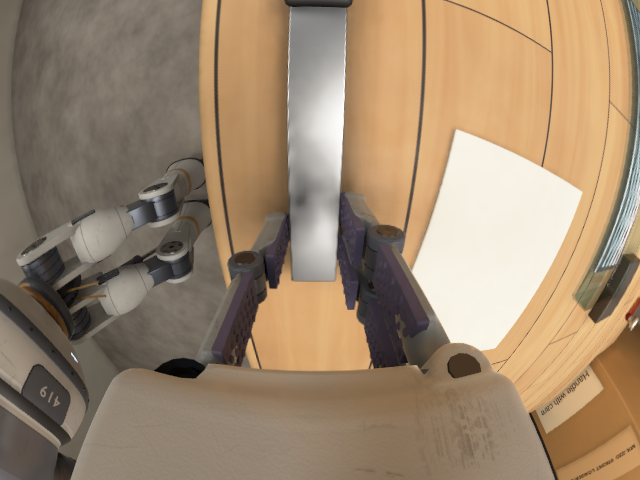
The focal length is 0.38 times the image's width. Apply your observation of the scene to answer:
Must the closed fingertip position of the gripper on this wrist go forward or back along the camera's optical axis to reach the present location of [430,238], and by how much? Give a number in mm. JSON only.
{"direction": "forward", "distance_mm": 30}

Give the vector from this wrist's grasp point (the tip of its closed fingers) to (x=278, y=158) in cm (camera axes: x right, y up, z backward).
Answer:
(-2.1, 4.8, -0.6)

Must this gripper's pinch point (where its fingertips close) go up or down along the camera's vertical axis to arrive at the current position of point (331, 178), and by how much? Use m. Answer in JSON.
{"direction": "up", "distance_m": 0.034}

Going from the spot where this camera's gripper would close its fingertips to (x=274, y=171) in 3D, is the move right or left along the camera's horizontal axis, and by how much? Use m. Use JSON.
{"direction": "left", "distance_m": 0.024}

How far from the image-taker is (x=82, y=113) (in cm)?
65.8

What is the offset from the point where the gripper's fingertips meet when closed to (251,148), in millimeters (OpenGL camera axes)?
(-37, 54, -2)

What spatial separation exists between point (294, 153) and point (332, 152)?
2.0 cm

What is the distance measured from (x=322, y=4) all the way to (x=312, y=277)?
0.162 metres

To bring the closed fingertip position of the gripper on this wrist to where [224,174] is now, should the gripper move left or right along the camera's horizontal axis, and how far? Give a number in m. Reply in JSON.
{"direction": "left", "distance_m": 0.056}

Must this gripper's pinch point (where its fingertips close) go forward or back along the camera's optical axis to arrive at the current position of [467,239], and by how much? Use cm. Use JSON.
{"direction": "forward", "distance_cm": 3.1}

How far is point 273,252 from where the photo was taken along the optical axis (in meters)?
0.103

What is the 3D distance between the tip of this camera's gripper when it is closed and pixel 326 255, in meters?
0.025

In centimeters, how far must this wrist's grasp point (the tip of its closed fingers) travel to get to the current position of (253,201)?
4.9

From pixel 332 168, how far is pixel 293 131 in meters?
0.029

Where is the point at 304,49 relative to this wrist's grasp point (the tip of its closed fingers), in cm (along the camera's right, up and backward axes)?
(-0.5, 9.5, 3.5)

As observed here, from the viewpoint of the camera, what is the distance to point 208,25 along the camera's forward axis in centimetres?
9.3

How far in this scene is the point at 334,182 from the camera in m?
0.131

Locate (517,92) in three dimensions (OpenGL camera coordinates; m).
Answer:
(0.138, 0.103, -0.109)

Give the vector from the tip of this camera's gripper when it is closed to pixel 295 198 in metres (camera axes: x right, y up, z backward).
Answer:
(-0.010, 0.024, -0.004)

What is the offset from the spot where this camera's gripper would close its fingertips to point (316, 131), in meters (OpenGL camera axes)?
(0.001, 0.056, 0.013)
